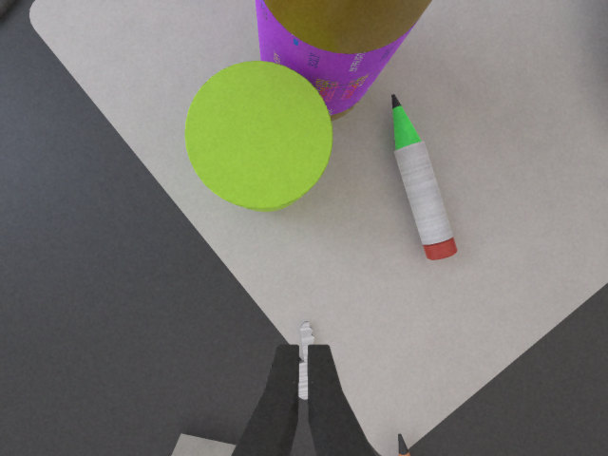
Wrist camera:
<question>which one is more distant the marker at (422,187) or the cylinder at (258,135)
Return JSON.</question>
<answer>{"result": "marker"}</answer>
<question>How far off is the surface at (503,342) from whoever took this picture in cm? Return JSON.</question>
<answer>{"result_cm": 21.8}</answer>
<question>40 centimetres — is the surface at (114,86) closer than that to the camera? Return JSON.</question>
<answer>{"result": true}</answer>
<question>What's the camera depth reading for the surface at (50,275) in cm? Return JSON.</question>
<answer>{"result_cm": 19.8}</answer>
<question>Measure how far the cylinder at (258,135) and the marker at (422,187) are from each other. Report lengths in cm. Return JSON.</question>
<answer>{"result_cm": 10.0}</answer>
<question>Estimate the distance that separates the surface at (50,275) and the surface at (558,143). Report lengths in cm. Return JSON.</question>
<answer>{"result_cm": 29.8}</answer>
